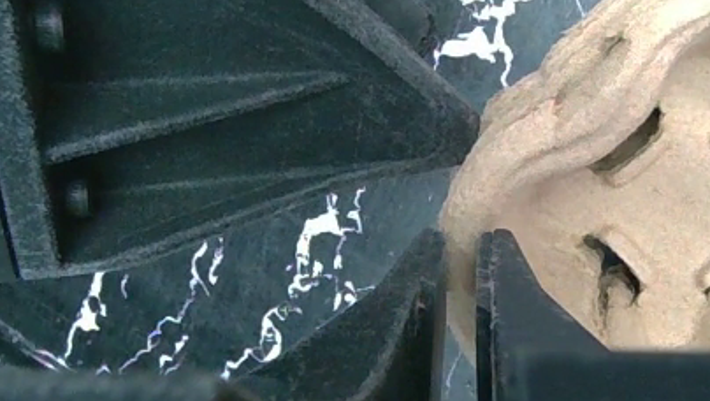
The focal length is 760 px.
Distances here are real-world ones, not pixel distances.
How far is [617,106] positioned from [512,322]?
0.187 feet

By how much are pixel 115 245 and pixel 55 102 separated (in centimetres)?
2.5

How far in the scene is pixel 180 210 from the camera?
0.448ft

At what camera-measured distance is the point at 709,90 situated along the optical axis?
0.501 ft

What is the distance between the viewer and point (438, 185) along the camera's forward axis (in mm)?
268

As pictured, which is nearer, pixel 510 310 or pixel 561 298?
pixel 510 310

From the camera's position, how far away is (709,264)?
0.557 feet

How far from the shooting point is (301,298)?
0.29 metres

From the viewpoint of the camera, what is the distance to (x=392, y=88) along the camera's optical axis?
0.14m

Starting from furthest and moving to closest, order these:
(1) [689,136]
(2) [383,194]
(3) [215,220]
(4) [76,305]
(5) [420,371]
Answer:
(4) [76,305], (2) [383,194], (1) [689,136], (3) [215,220], (5) [420,371]

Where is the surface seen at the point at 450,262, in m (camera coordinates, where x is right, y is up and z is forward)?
(0.019, -0.012, 0.147)

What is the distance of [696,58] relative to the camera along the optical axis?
146 mm

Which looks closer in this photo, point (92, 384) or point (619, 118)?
point (92, 384)

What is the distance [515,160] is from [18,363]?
11.04 inches

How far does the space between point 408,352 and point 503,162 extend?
61 millimetres

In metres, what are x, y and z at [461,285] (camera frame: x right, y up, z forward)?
(0.021, -0.016, 0.148)

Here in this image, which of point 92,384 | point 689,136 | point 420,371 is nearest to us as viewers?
point 92,384

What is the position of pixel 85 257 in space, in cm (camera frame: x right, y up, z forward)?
(-4.1, -0.9, 12.8)

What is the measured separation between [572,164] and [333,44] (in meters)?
0.05

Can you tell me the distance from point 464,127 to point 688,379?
121 millimetres

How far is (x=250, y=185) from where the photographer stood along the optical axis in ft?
0.47

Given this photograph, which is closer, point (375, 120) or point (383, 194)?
point (375, 120)

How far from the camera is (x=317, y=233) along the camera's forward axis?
0.29 m
